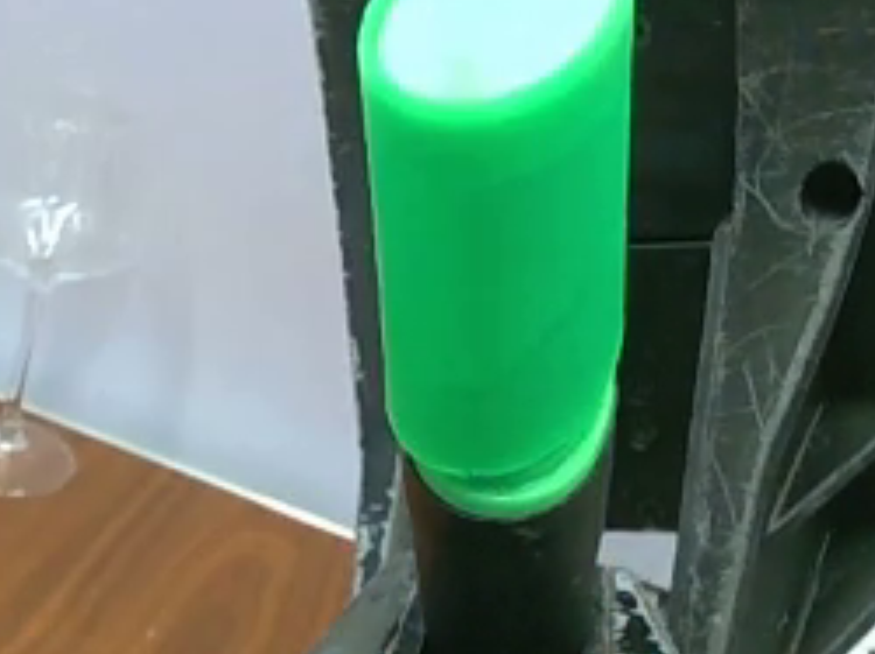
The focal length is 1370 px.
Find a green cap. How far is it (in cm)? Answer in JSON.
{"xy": [502, 26], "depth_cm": 7.9}
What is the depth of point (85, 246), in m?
0.757
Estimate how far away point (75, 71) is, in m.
0.821
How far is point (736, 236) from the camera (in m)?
0.179
